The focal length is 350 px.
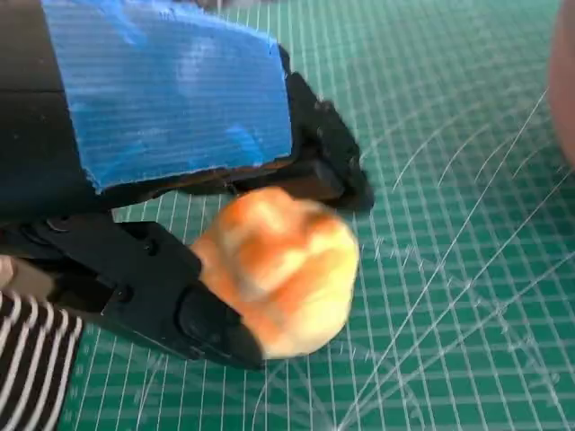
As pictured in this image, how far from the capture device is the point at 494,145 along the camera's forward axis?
0.202 metres

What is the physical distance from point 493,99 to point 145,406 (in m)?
0.259

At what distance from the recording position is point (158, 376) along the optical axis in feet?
0.529

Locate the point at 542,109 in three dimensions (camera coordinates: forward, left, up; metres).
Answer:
(0.210, -0.154, 0.065)

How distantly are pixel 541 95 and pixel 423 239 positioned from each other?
13.0cm

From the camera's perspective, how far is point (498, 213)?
179 mm

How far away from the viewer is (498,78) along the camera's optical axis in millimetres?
230

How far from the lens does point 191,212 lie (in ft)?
0.689

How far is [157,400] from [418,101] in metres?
0.226

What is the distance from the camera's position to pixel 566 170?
0.612 feet

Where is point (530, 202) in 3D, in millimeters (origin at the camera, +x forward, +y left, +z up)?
(180, -126, 8)

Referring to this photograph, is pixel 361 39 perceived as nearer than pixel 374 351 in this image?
No

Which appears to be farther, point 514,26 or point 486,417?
point 514,26

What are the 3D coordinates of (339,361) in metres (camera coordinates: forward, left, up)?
(0.154, -0.023, -0.063)

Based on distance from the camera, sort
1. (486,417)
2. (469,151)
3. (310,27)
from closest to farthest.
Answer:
(486,417), (469,151), (310,27)

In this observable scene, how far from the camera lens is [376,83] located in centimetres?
24.5

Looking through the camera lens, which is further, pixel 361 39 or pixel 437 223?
pixel 361 39

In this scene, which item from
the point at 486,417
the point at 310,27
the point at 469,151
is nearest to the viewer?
the point at 486,417

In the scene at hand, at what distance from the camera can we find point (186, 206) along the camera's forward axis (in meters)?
0.213

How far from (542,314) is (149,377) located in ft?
0.582

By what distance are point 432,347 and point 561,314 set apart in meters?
0.057

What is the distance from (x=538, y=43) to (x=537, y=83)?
42 millimetres

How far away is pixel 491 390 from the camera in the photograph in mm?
139
